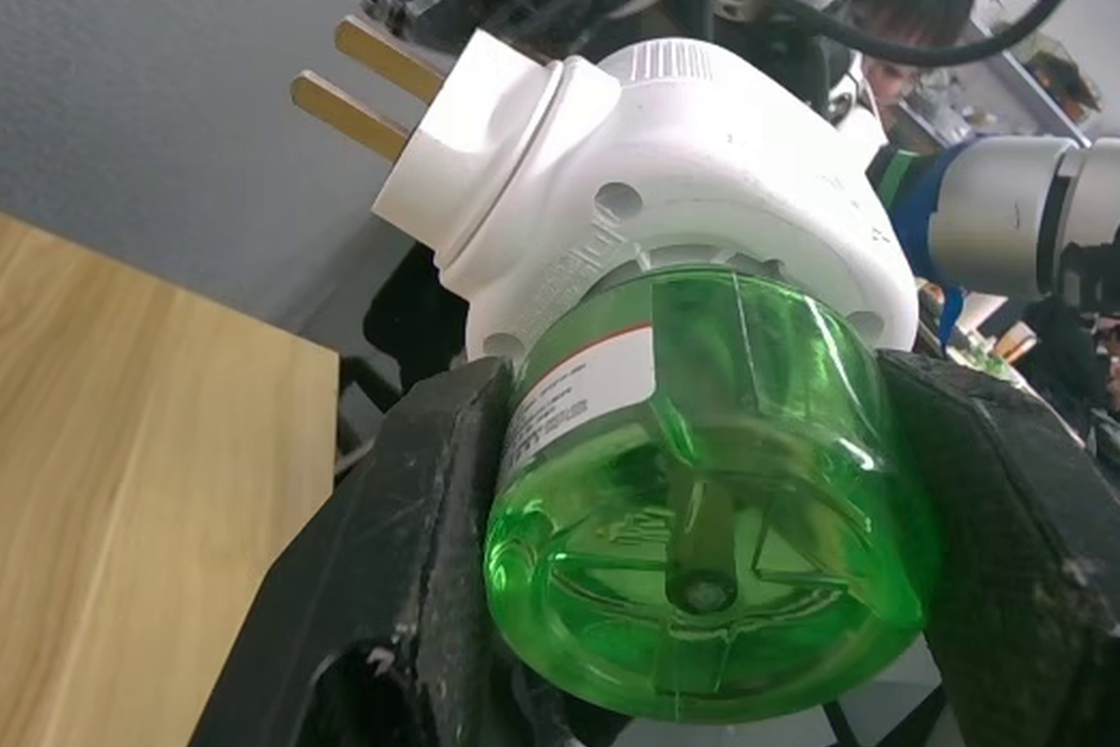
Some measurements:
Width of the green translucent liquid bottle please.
The green translucent liquid bottle measures 4.1 cm across.
